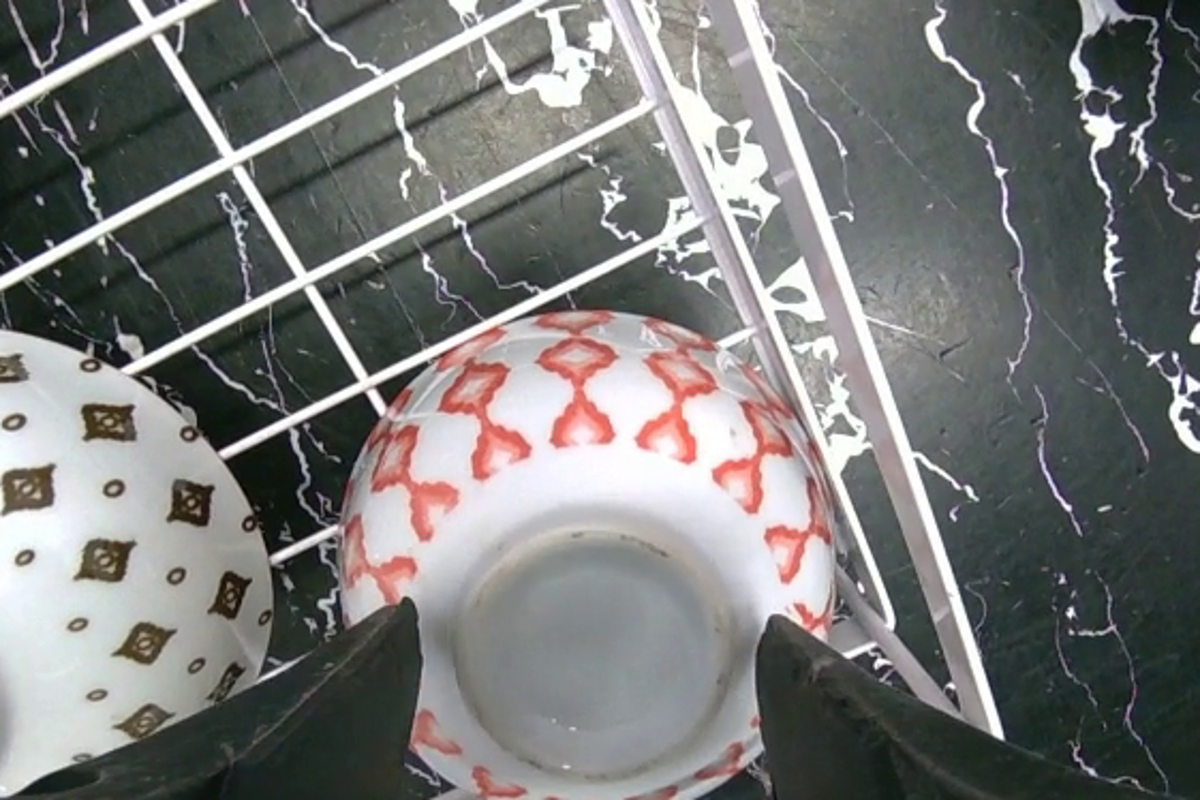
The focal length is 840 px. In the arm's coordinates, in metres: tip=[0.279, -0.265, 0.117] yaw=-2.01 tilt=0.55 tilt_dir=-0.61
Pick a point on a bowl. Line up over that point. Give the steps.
Bowl: pixel (589, 493)
Where the gripper would land: (584, 625)
Offset right in the image ~ 0.001 m
Offset up in the image ~ 0.023 m
Image right, in the arm's axes = (cos(yaw), sin(yaw)) = (cos(-2.01), sin(-2.01)) = (-0.425, -0.905)
Image up, in the arm's axes = (-sin(yaw), cos(yaw)) = (0.905, -0.425)
Move = offset right * image right + offset up * image up = 0.001 * (-0.425, -0.905) + 0.023 * (0.905, -0.425) = (0.020, -0.011) m
New position = tip + move = (0.279, -0.265) + (0.020, -0.011) = (0.299, -0.276) m
Distance to move = sqrt(0.020**2 + (-0.011)**2) = 0.023 m
Lined up before moving (within 0.02 m)? 0.023 >= 0.02, so no
